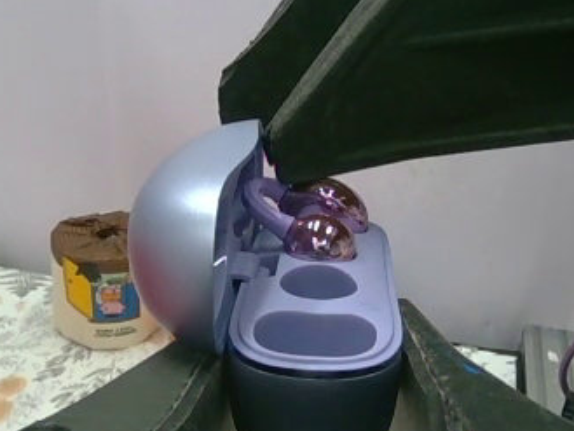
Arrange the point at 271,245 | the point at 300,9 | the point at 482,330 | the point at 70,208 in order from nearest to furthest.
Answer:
the point at 271,245 → the point at 300,9 → the point at 482,330 → the point at 70,208

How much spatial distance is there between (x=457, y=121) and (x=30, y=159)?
2.675 ft

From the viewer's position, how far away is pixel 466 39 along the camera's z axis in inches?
5.29

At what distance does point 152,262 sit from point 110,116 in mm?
737

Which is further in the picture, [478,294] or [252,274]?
[478,294]

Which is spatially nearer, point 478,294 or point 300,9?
point 300,9

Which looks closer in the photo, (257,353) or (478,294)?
(257,353)

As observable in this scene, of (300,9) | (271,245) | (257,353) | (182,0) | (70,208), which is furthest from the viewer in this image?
(70,208)

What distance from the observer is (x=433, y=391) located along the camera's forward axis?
92 mm

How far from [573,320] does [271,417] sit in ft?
2.401

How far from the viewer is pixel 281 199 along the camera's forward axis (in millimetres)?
139

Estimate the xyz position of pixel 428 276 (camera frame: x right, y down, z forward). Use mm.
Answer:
(164, 71, 783)

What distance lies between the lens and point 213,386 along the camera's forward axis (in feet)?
0.341

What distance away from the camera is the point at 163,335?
75.5 centimetres

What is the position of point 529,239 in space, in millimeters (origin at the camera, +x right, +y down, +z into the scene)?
(266, 27, 736)

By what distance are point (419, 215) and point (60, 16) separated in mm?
463

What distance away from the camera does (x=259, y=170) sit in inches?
5.46

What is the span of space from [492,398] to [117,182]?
0.799 meters

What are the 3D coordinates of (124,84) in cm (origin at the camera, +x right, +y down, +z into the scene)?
(-18.5, -15.0, 79.7)

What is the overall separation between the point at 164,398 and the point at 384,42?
78 mm

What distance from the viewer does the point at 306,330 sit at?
11.8 cm

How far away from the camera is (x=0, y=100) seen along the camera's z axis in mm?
853

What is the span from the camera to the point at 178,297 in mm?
113
